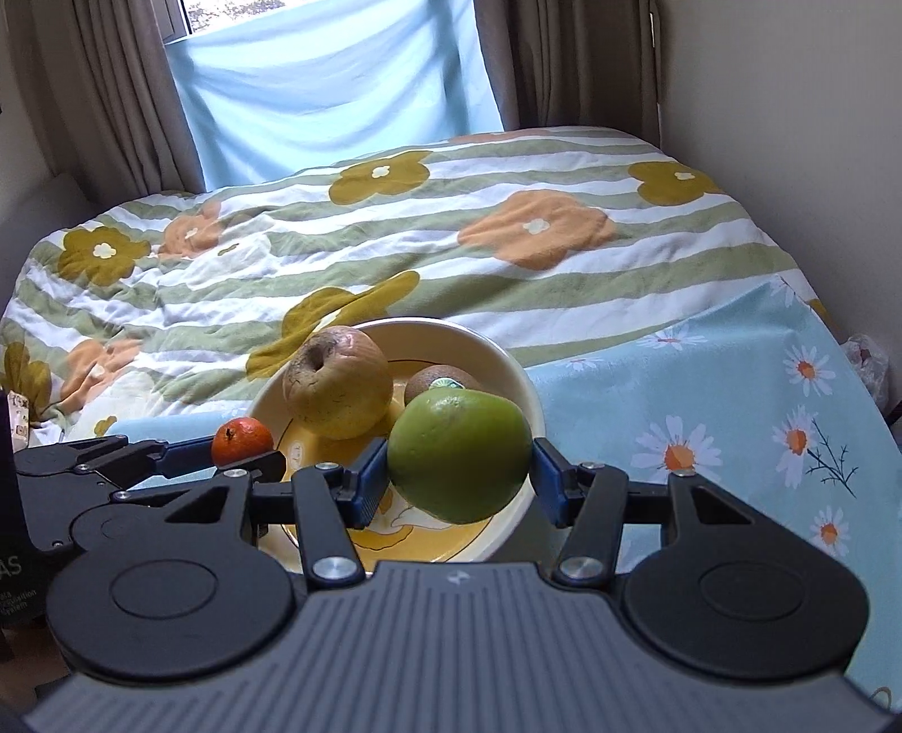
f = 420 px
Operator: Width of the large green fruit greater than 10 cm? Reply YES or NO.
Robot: NO.
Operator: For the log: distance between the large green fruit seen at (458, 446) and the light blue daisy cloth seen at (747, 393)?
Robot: 25.5 cm.
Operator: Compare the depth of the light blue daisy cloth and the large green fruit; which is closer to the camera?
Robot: The large green fruit.
